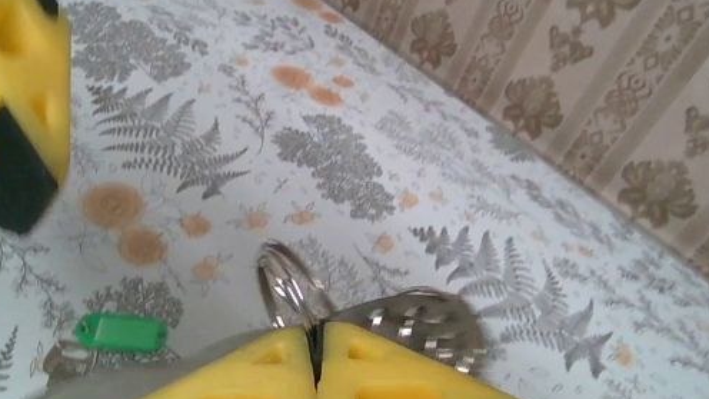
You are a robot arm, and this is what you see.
**3.4 cm of clearance, enough for the green key at (122,332)? Reply YES or NO.**
YES.

**The green key at (122,332) — real length?**
4.8 cm.

